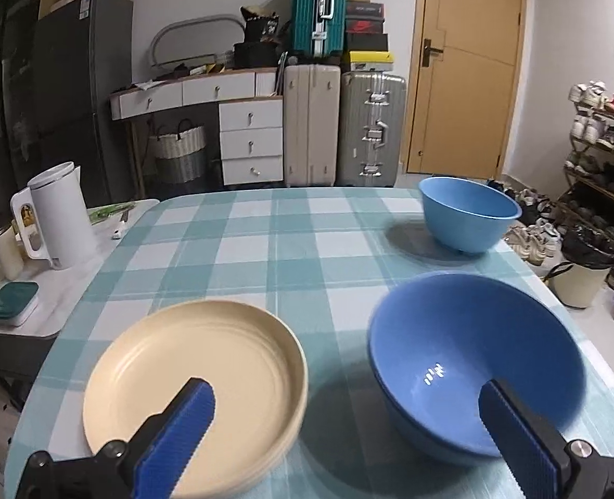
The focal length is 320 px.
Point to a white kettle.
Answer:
(60, 215)

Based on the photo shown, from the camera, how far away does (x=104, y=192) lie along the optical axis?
1.660 meters

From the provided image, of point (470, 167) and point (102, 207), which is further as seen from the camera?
point (470, 167)

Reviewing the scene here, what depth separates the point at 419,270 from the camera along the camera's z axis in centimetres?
42.3

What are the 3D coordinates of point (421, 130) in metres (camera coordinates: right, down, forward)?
(0.814, -0.904, 2.148)

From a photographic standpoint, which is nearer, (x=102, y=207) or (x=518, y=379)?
(x=518, y=379)

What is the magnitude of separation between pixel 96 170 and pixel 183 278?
1.698m

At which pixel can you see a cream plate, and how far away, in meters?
[236, 375], 0.257 meters

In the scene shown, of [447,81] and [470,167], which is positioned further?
[470,167]

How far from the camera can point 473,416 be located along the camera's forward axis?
0.704ft

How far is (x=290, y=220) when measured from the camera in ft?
1.829

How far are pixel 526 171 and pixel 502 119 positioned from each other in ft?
1.543

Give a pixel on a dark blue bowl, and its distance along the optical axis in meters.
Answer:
[473, 363], 0.249 meters

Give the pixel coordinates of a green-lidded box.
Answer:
[10, 300]

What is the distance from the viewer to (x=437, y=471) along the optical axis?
0.609 feet

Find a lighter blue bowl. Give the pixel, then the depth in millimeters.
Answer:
(468, 219), 391 millimeters

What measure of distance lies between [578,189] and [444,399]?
1.972m

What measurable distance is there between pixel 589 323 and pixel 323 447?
4.251 ft

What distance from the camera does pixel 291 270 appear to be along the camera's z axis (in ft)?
1.395

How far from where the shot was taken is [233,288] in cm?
39.4

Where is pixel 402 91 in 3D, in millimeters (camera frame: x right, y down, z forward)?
(490, -878, 1545)

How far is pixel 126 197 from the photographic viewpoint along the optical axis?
1857 millimetres
